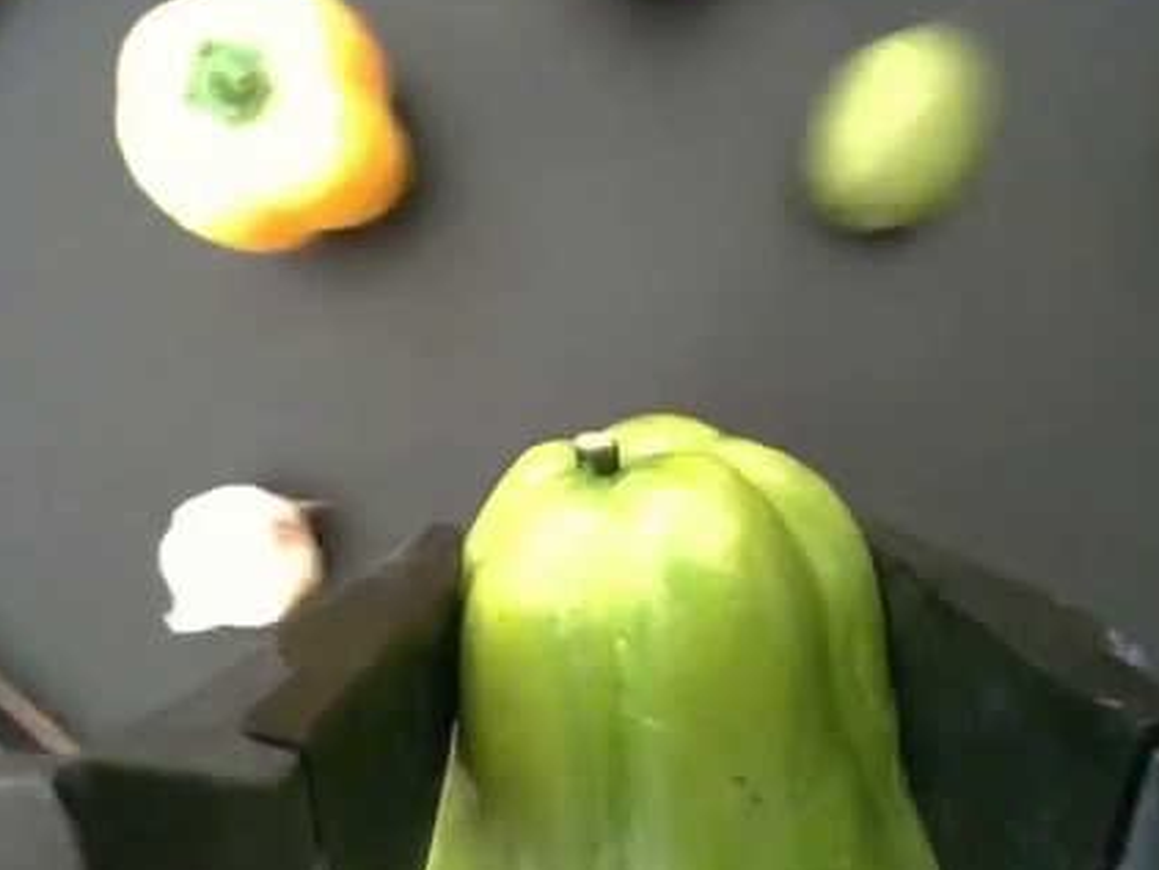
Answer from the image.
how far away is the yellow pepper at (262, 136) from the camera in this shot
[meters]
0.250 meters
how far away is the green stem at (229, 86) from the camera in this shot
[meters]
0.248 meters
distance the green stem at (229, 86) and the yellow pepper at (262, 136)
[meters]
0.016 meters
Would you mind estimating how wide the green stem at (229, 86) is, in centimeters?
2.2 centimeters
